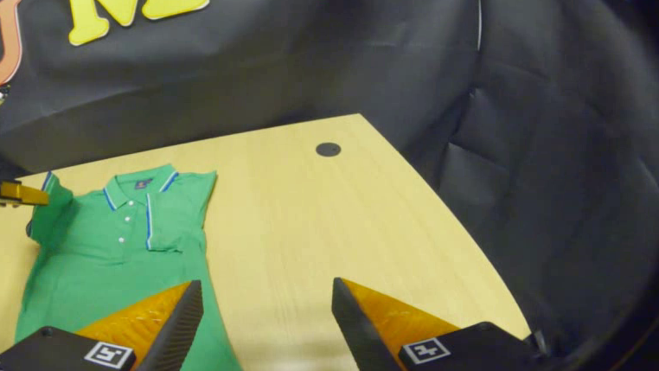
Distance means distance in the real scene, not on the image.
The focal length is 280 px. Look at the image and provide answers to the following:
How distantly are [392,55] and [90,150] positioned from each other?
84.2cm

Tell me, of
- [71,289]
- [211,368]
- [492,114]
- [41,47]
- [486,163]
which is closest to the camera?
[211,368]

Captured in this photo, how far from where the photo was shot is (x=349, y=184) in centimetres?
49.3

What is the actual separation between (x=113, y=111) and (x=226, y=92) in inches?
11.35

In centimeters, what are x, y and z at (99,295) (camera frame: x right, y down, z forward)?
(-31.9, 19.8, 27.3)

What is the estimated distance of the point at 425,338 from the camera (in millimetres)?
89

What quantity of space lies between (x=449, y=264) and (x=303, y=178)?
0.303m

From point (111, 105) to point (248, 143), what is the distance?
0.358 meters

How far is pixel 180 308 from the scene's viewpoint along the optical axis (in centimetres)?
10.5

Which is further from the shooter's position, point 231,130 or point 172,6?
point 231,130

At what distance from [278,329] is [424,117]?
2.367 feet

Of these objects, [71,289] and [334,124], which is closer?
[71,289]

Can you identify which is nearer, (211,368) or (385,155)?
(211,368)

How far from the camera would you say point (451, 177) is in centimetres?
91.3

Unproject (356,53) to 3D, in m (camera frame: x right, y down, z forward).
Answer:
(0.081, -0.346, 0.589)

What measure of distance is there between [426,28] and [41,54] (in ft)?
3.182

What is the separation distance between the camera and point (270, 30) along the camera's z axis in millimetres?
495

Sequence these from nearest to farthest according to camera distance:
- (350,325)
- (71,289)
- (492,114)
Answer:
(350,325), (71,289), (492,114)

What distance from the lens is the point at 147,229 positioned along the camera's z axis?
1.272 ft

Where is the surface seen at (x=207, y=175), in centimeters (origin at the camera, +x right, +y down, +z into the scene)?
(-23.8, -2.1, 51.1)

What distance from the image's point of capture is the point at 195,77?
1.685 ft

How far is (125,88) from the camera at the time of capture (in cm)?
46.7

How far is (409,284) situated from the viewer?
0.330 metres
